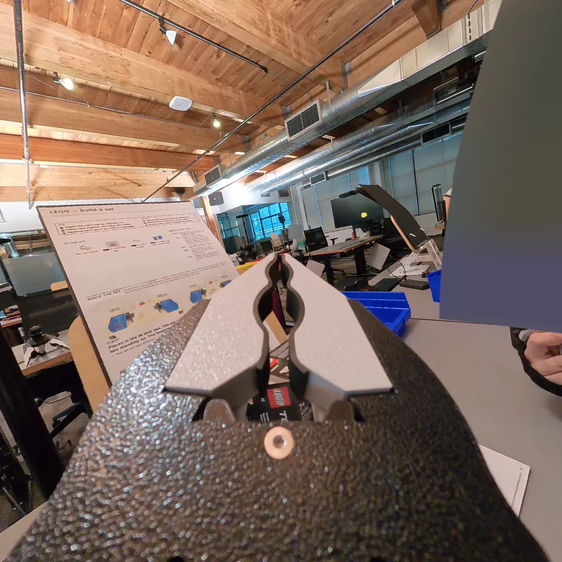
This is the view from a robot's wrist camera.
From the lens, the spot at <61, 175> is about 4.91 meters away.
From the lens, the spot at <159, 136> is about 4.04 meters away.
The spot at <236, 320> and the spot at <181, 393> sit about 0.03 meters from each other.
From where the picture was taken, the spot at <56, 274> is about 4.86 meters away.
